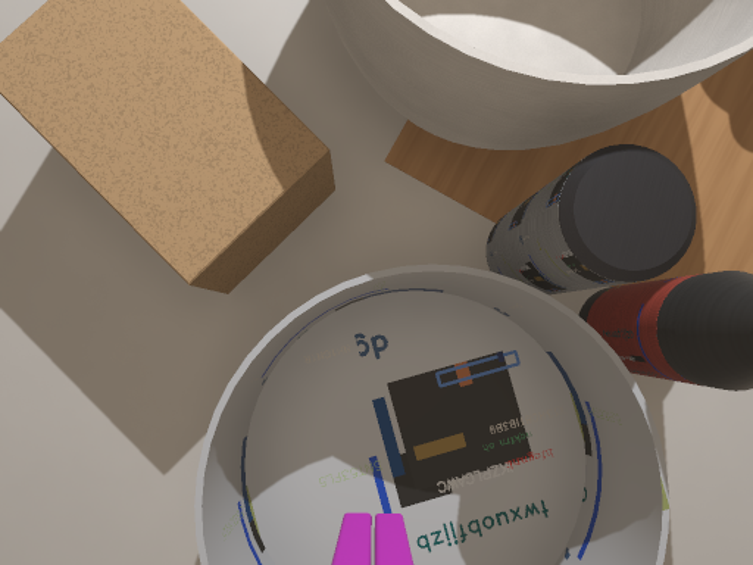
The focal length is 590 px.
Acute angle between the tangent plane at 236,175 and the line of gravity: 90 deg
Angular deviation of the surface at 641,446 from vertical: 1 deg
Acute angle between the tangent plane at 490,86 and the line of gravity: 1 deg
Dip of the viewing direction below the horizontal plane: 86 deg
